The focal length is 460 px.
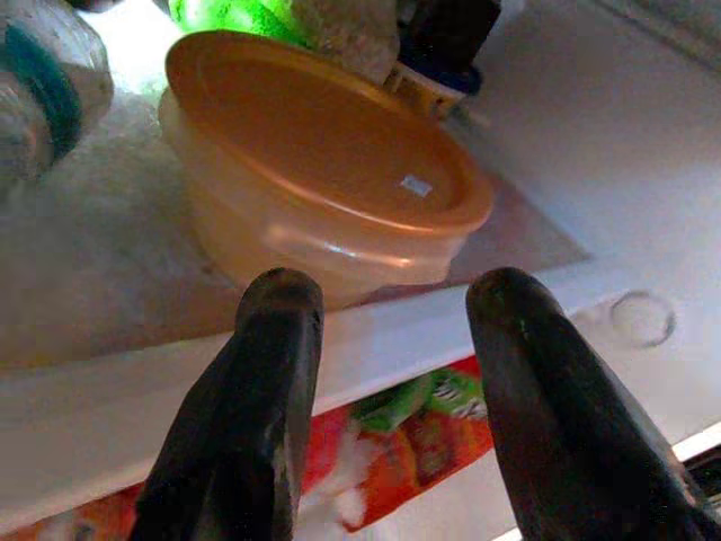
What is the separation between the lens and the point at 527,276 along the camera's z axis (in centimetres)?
9.5

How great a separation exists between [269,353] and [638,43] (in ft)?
1.314

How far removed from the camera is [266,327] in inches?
2.86

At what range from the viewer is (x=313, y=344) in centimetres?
8.0

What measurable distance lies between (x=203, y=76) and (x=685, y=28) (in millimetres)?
347

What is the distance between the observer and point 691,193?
33.5 cm

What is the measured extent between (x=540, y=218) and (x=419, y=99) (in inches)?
5.69

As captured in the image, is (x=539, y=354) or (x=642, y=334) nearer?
(x=539, y=354)

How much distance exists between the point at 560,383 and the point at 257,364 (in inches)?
1.71

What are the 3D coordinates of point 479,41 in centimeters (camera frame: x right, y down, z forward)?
(10.0, -19.9, 39.5)

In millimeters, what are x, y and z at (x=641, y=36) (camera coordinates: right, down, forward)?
(210, -177, 343)

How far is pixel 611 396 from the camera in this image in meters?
0.062

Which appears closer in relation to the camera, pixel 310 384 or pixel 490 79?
pixel 310 384

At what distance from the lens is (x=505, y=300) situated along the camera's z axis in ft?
0.286

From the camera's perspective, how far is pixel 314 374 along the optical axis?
8.1 cm

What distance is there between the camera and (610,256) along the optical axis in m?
0.375

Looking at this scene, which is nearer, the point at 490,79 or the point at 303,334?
the point at 303,334
